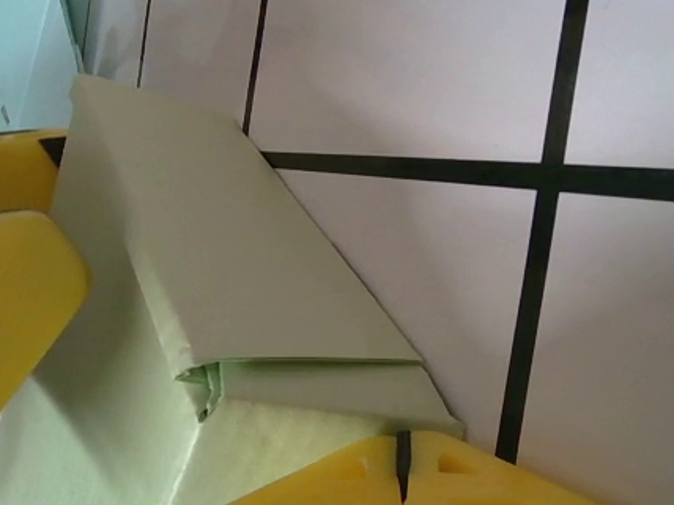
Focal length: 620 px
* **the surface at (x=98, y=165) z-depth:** 13 cm
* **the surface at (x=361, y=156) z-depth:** 13 cm
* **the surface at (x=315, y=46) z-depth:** 14 cm
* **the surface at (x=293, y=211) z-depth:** 13 cm
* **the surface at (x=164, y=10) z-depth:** 23 cm
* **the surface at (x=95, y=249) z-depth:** 12 cm
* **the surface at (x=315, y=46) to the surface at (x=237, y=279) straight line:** 7 cm
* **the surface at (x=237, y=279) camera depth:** 10 cm
